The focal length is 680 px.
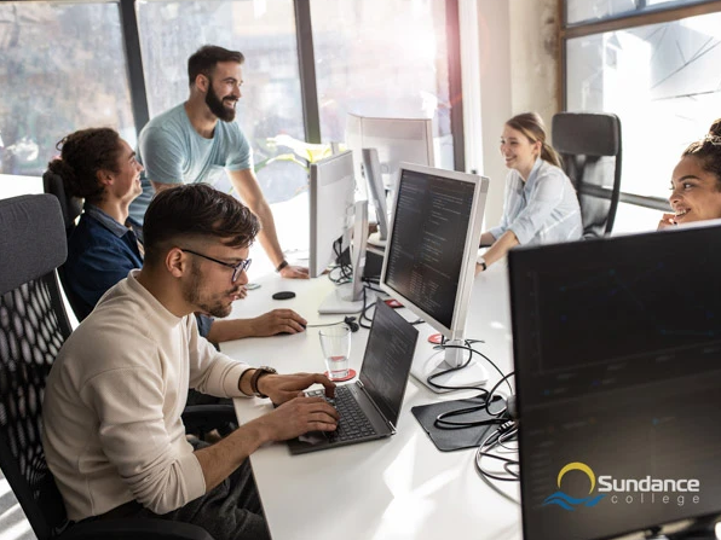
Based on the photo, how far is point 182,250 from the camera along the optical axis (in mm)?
1410

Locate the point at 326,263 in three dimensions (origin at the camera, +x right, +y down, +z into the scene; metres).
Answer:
(-0.12, -0.02, 2.34)

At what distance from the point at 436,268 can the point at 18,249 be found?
2.96ft

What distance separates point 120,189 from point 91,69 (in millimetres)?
2021

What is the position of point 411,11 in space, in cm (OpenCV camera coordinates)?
(33, -165, 431)

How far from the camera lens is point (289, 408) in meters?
1.42

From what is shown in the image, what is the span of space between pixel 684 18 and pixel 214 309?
2.68m

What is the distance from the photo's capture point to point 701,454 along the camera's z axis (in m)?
0.84

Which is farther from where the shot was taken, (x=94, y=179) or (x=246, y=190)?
(x=246, y=190)

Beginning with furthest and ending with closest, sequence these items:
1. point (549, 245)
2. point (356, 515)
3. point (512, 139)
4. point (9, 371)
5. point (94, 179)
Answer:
point (512, 139) > point (94, 179) > point (9, 371) > point (356, 515) > point (549, 245)

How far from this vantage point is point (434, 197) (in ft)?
5.30

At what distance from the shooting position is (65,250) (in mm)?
1600

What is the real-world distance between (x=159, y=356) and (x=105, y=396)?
0.50 ft

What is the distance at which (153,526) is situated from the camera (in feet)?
3.89

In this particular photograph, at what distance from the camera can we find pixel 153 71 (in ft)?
12.7

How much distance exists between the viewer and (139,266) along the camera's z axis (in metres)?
2.06

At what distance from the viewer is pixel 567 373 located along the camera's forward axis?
76cm

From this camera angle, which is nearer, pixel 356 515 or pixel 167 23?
pixel 356 515

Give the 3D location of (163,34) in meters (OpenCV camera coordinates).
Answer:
(-1.13, -1.35, 3.86)

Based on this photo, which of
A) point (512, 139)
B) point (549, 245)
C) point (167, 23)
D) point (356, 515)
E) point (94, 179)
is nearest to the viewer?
point (549, 245)

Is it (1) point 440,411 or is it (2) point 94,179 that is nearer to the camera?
(1) point 440,411

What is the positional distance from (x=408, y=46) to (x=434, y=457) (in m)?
3.55

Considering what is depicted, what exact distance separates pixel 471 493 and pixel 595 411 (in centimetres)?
44
